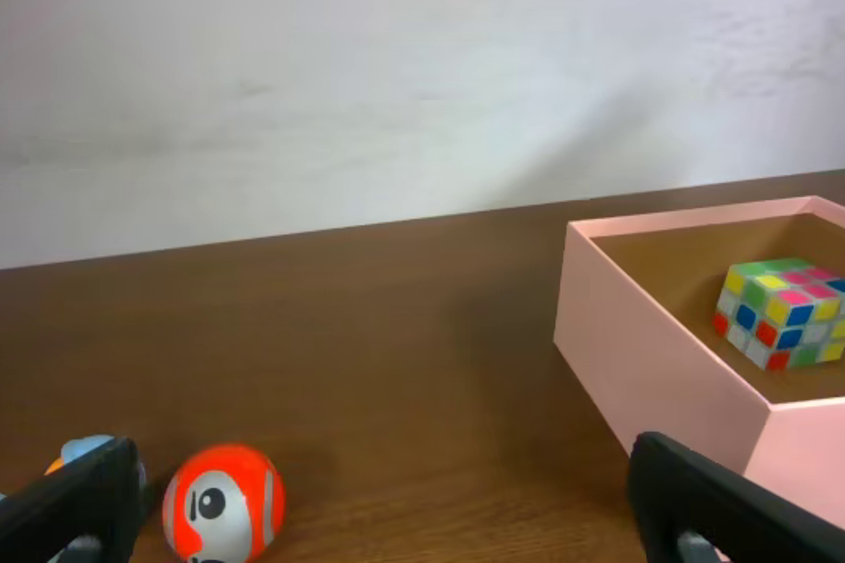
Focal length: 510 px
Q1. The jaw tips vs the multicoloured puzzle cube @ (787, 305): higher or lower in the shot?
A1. Lower

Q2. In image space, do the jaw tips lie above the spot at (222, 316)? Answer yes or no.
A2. No

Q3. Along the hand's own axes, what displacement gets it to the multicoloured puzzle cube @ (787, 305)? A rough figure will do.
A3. Right: 25cm, down: 8cm, forward: 21cm

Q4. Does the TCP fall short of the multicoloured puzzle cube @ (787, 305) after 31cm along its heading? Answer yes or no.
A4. No

